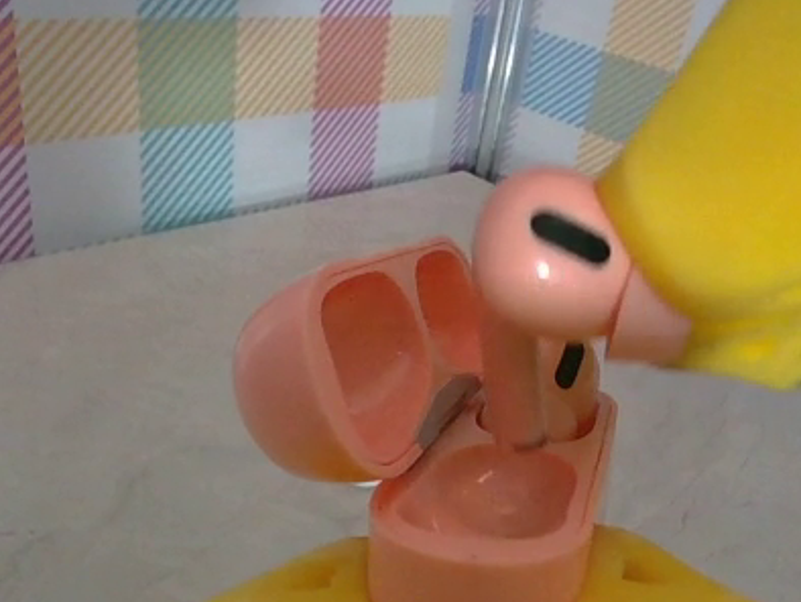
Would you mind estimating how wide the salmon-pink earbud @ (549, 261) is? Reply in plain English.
Somewhere near 0.014 metres.
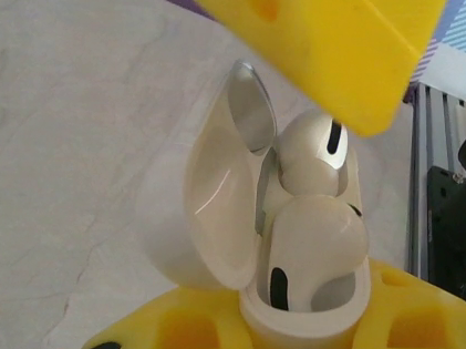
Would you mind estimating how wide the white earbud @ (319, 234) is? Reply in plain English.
Somewhere near 0.015 metres.
